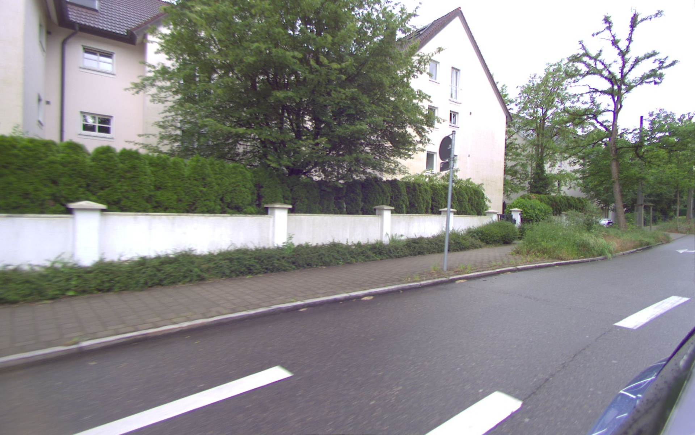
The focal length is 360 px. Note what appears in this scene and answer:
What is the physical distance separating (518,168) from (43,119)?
32763mm

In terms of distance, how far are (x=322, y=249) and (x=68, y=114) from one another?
13169mm

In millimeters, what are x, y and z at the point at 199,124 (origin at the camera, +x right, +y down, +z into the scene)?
(-3574, -2132, 8988)

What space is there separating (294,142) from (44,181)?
16.7ft

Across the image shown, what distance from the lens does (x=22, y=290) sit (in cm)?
512

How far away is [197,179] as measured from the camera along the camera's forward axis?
7.90 m

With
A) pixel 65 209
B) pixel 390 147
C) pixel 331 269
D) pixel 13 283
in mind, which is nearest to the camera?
pixel 13 283

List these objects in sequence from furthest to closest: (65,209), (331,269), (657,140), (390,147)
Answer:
(657,140)
(390,147)
(331,269)
(65,209)

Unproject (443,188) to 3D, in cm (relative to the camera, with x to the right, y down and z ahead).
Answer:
(420, -100, 1503)

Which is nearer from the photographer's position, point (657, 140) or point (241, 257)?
point (241, 257)

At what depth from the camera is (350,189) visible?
437 inches

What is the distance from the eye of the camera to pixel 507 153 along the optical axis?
104 ft

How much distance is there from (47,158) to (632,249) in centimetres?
1800

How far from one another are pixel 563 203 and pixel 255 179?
22007mm

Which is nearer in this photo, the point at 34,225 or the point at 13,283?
the point at 13,283

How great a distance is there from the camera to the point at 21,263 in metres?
5.74

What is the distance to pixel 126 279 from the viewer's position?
600 centimetres

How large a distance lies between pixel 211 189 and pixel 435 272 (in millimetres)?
5301

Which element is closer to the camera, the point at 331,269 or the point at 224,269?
the point at 224,269

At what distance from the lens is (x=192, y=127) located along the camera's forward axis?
9.04 meters

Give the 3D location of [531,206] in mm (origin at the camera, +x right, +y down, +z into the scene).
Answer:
(9906, -346, 18812)

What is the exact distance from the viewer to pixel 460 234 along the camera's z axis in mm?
13387

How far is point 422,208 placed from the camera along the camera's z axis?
13.3 m
